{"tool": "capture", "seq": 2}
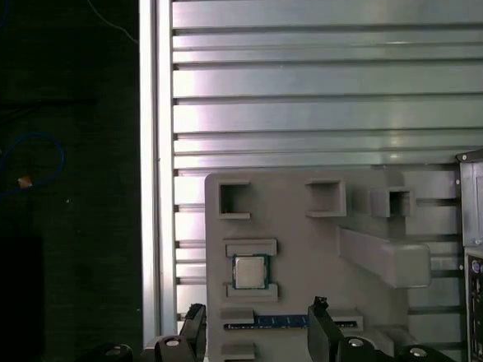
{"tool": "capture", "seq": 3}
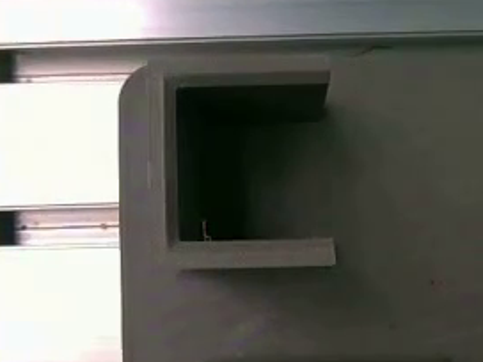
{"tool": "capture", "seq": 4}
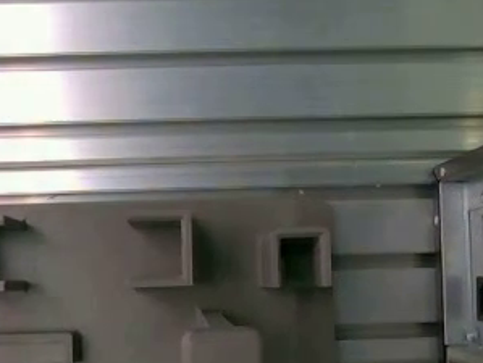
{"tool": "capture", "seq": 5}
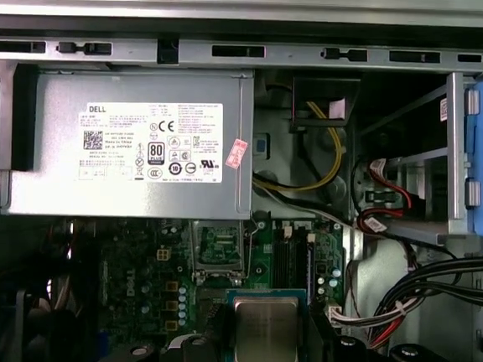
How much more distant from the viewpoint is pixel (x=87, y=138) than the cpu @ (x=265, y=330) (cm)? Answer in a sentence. The depth of pixel (x=87, y=138) minus the depth of the cpu @ (x=265, y=330) comes out to 2.9 centimeters.
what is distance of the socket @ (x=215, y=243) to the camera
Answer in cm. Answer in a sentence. The socket @ (x=215, y=243) has a depth from the camera of 31.6 centimeters.
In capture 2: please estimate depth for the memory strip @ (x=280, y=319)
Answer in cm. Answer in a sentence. The memory strip @ (x=280, y=319) is at a depth of 34.0 centimeters.
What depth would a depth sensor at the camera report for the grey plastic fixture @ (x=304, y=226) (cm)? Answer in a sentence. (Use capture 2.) From where the picture was taken, the grey plastic fixture @ (x=304, y=226) is about 35.5 centimeters away.
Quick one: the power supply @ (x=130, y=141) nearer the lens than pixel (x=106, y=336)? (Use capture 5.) yes
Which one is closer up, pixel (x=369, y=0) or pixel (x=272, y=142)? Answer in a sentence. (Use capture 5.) Looking at pixel (x=369, y=0) and pixel (x=272, y=142), the camera sits closer to pixel (x=369, y=0).
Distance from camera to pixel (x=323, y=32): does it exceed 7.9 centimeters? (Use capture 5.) yes
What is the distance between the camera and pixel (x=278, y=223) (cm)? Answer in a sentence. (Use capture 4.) In camera coordinates, pixel (x=278, y=223) has a depth of 36.1 centimeters.
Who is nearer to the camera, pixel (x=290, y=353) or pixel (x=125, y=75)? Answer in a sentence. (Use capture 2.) Of pixel (x=125, y=75) and pixel (x=290, y=353), the one nearer the lens is pixel (x=290, y=353).
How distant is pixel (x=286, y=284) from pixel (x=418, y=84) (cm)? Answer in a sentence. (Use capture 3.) Measured point to point, pixel (x=418, y=84) and pixel (x=286, y=284) are 5.7 centimeters apart.
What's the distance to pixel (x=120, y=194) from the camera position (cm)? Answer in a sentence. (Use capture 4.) From where the picture was taken, pixel (x=120, y=194) is about 36.5 centimeters away.
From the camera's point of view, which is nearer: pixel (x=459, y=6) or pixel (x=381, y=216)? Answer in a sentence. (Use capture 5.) Between pixel (x=459, y=6) and pixel (x=381, y=216), the one that comes first in depth is pixel (x=459, y=6).
